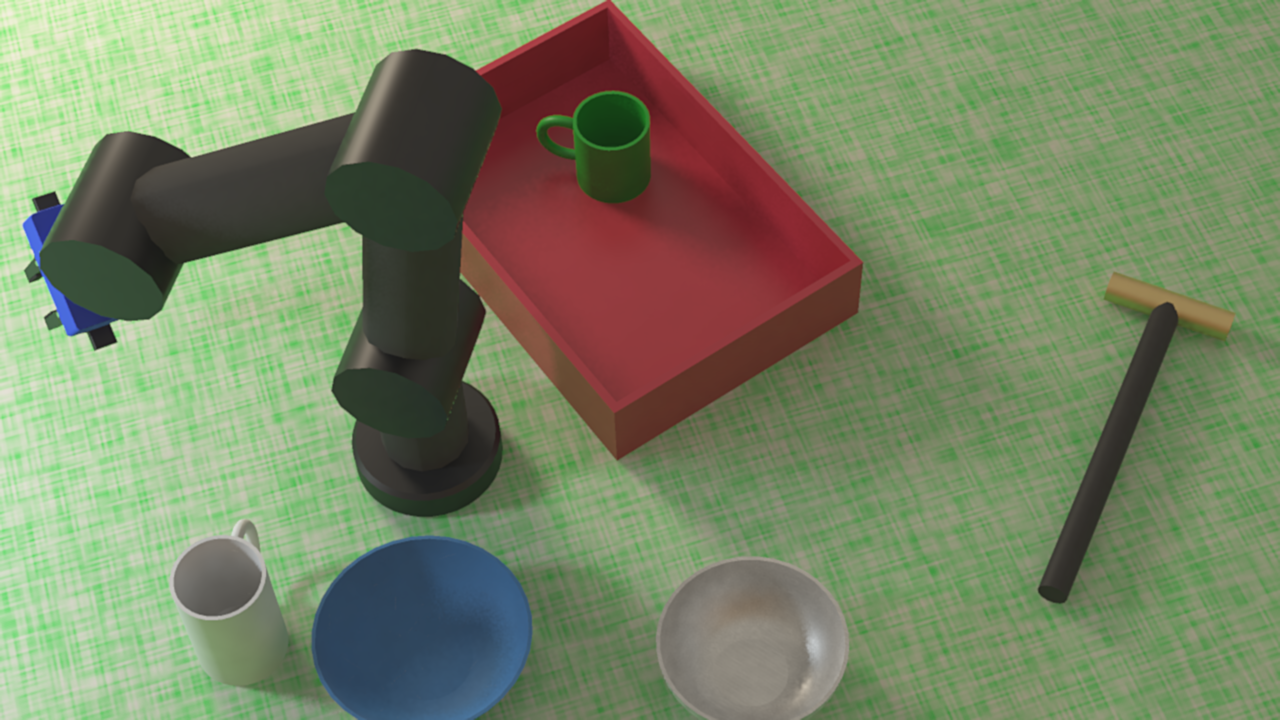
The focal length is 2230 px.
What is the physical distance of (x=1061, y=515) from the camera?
1.85m

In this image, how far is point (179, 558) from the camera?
171.6cm

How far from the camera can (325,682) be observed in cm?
172.3

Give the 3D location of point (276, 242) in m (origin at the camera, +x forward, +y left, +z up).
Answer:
(2.027, 0.330, 0.107)

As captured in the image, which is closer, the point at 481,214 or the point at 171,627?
the point at 171,627

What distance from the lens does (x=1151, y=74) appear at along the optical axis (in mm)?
2117

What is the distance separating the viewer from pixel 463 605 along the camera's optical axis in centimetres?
180.4

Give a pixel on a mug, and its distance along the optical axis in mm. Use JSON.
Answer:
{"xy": [606, 145], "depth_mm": 2073}

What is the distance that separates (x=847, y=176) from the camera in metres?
2.06

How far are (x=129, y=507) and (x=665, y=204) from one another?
0.55 metres

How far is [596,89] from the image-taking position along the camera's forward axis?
2118 millimetres

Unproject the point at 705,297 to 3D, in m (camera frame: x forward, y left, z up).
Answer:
(1.979, -0.058, 0.055)

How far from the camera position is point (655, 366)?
1.94m

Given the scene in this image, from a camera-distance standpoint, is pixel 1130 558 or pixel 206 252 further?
pixel 1130 558

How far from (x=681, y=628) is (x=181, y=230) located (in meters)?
0.51

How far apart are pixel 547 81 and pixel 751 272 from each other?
285 mm

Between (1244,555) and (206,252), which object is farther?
(1244,555)

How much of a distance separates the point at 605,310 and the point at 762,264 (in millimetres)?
148
